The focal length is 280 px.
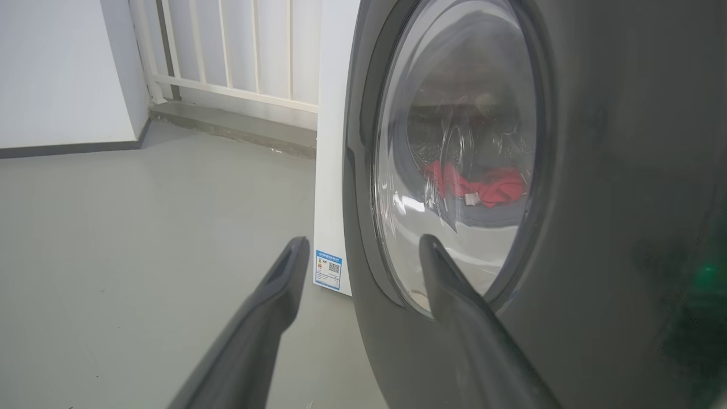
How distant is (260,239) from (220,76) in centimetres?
104.6

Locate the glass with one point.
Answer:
(477, 187)

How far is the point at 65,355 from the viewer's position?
1.531ft

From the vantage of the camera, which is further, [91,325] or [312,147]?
[312,147]

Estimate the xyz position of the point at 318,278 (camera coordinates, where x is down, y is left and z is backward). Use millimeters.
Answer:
(154, 117, -706)

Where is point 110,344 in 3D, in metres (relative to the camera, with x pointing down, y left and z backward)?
(0.241, 0.484, -0.502)

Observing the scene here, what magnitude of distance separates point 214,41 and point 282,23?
374mm

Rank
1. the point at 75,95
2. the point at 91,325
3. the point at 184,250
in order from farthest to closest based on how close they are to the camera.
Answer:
1. the point at 75,95
2. the point at 184,250
3. the point at 91,325

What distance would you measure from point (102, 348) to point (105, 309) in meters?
0.093

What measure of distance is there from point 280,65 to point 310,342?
121.6 centimetres

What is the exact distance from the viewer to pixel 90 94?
3.454 feet

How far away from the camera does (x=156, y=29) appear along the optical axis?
1265 millimetres

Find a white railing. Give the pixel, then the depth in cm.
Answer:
(228, 51), 129.5 cm

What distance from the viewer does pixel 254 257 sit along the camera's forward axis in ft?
2.485

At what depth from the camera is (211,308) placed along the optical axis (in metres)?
0.611

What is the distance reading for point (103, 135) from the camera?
113.5 cm

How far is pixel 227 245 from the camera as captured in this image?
77.3 centimetres

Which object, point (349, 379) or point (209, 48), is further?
point (209, 48)

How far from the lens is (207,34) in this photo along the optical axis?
1272 mm
